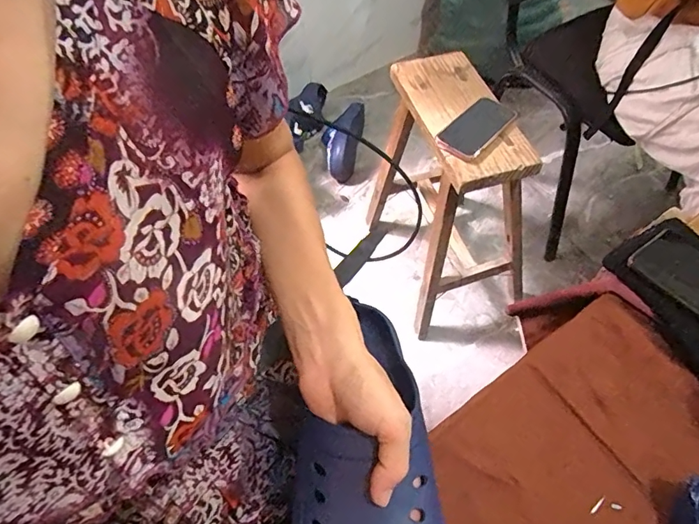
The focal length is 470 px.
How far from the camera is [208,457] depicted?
15.74 inches

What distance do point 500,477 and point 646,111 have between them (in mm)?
796

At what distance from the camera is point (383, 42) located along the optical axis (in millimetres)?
1871

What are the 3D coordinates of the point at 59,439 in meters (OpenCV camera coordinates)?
(-0.147, 0.092, 0.259)

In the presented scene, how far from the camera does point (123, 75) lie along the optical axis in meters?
0.205

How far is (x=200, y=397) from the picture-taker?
30.0 centimetres

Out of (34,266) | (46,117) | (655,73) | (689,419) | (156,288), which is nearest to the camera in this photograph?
(46,117)

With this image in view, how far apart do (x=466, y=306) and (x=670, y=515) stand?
0.874 m

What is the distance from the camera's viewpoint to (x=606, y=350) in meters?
0.434

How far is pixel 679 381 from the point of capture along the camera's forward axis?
0.409m

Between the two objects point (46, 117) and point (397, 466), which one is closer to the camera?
point (46, 117)

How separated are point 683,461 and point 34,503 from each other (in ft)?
1.554

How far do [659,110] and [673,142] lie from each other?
66 mm

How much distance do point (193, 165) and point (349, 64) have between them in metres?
1.825

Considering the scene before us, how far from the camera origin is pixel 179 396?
288mm

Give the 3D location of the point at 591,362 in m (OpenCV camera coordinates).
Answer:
(0.238, 0.098, 0.428)

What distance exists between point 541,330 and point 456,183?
33.8 cm

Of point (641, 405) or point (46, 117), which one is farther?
point (641, 405)

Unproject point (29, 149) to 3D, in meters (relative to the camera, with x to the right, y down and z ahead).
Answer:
(-0.113, -0.040, 0.183)

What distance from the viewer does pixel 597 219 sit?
1332mm

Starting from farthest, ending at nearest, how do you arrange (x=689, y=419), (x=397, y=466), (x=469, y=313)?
1. (x=469, y=313)
2. (x=689, y=419)
3. (x=397, y=466)

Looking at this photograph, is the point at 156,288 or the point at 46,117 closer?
the point at 46,117

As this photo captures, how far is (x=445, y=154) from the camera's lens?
816 millimetres
